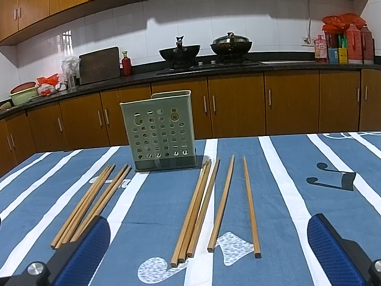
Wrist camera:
The pale green perforated utensil holder at pixel [161, 130]: how wide? Reply in plain English.
Answer:
Roughly 13.2 centimeters.
Quick one: depth of the pale green perforated utensil holder at pixel [161, 130]? Reply in plain English.
Answer:
Estimated at 43.9 centimeters.
